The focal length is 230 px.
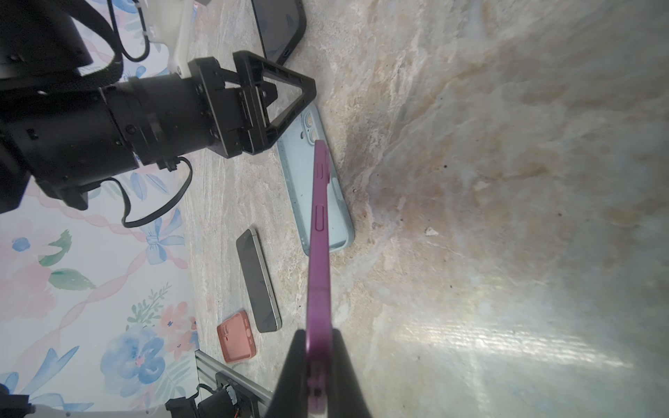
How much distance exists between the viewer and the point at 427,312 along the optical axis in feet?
0.58

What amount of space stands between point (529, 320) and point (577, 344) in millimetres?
19

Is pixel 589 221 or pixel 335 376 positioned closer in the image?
pixel 335 376

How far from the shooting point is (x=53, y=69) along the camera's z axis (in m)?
0.13

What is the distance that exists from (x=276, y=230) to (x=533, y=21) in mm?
290

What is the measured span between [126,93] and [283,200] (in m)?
0.18

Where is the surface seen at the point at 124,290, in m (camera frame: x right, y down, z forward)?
(-0.527, 0.208, 0.645)

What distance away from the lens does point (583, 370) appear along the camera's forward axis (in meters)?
0.12

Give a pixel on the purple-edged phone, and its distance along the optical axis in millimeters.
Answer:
[321,235], 107 millimeters

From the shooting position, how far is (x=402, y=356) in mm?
195

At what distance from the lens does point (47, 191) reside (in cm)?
15.5

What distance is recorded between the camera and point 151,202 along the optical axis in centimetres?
74.3

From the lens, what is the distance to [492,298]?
146 millimetres

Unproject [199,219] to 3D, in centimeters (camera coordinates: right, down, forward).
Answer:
(-29.2, 2.3, 58.6)

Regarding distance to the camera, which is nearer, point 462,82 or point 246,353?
point 462,82

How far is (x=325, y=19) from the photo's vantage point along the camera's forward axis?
0.23 m

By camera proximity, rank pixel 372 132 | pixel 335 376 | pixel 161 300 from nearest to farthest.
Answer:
pixel 335 376
pixel 372 132
pixel 161 300

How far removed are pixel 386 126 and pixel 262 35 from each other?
0.23 metres
